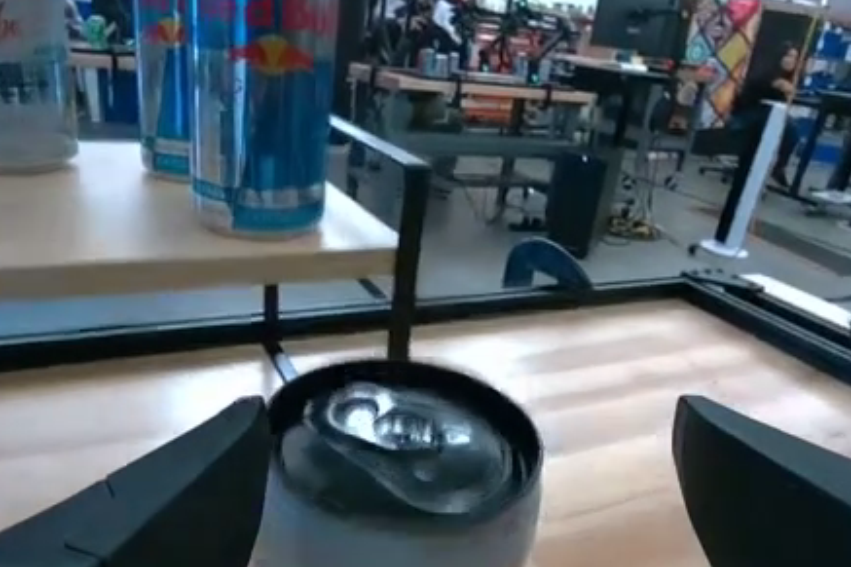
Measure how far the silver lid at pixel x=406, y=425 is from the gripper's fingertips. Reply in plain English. Close to 0.030m.
